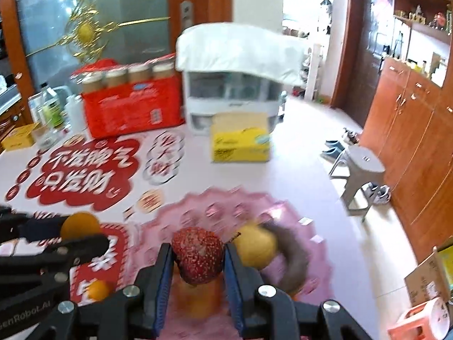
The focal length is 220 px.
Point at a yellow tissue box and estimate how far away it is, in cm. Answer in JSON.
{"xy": [239, 135], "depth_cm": 48.5}
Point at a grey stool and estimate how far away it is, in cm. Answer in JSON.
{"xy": [365, 167], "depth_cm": 98.6}
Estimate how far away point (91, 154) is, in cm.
56.1
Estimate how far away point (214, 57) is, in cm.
41.9
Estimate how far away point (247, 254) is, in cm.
27.0
